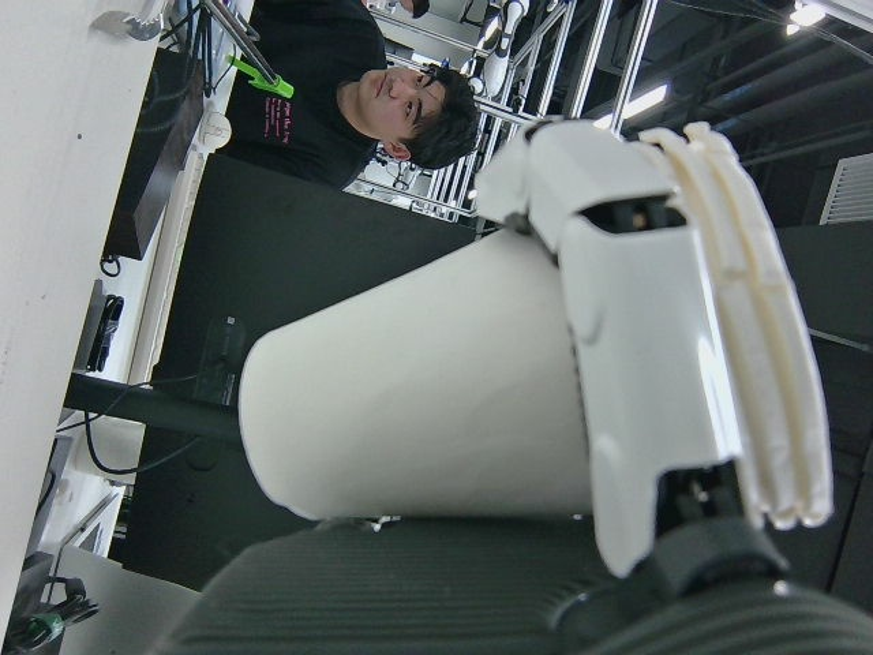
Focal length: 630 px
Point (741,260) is 25.9 centimetres above the table.
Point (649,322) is 22.4 centimetres above the table.
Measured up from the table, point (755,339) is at 26.5 centimetres.
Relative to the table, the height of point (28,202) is 0.0 centimetres.
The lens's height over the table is 17.4 centimetres.
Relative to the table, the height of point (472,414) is 21.7 centimetres.
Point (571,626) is 23.4 centimetres above the table.
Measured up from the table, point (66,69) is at 0.0 centimetres.
